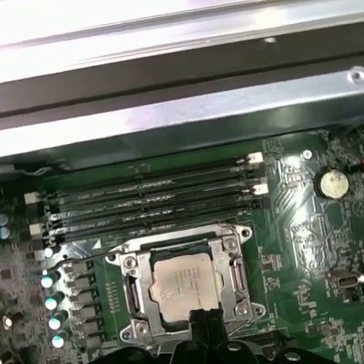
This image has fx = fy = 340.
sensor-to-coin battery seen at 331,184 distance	235 mm
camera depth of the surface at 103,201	237 mm
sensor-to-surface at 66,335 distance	234 mm
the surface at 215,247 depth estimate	231 mm
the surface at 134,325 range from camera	232 mm
